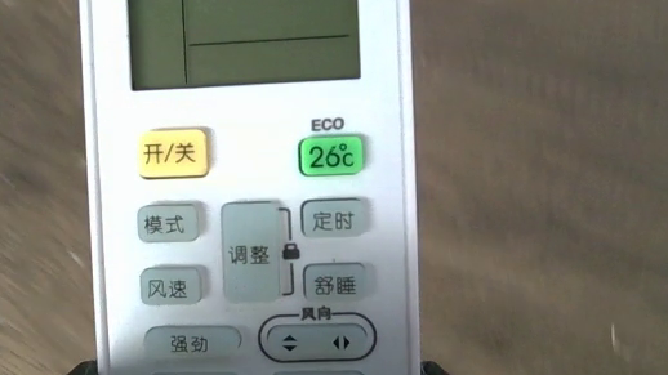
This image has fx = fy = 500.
> Picture this frame reflected across its vertical center line. On which side of the yellow button near (173, 155), right or left, does the green button near (330, 155) land?
left
> If the image were rotated 180 degrees, which side of the green button near (330, 155) would the yellow button near (173, 155) be on, right or left?
right
